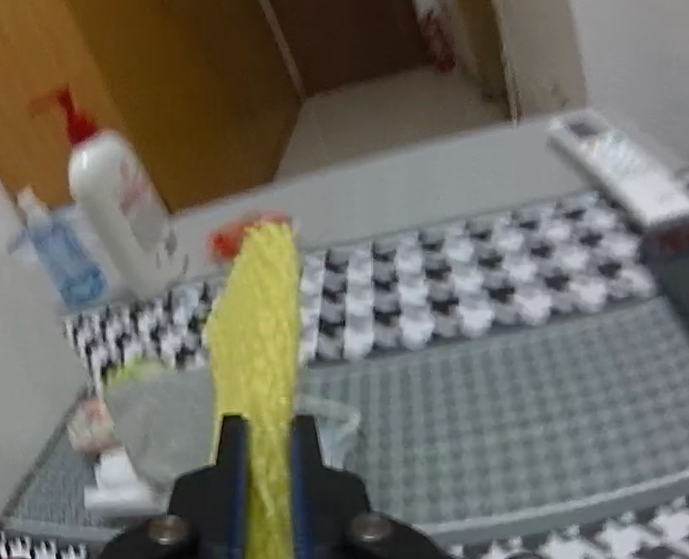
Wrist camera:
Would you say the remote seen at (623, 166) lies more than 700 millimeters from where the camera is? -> No
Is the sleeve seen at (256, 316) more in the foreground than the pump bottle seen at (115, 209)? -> Yes
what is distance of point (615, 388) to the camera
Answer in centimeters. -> Maybe 22.0 centimeters.
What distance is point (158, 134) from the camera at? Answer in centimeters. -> Somewhere near 155.7 centimeters.
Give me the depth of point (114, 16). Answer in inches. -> 54.2 inches, roughly.
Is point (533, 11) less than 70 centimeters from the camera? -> No
